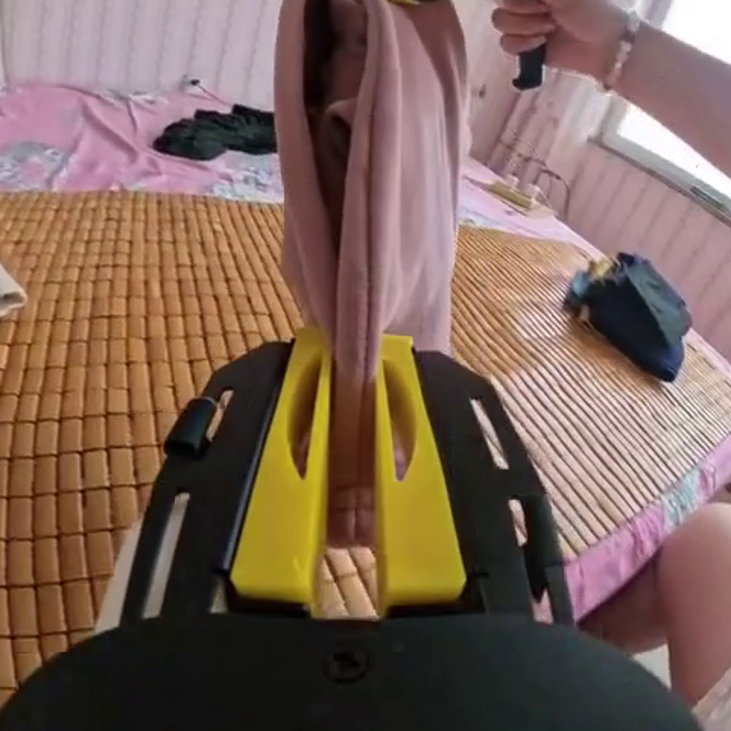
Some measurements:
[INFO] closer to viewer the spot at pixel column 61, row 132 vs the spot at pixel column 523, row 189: the spot at pixel column 61, row 132
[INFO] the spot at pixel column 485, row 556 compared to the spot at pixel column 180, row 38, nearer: the spot at pixel column 485, row 556
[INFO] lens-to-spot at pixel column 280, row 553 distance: 6.8 cm
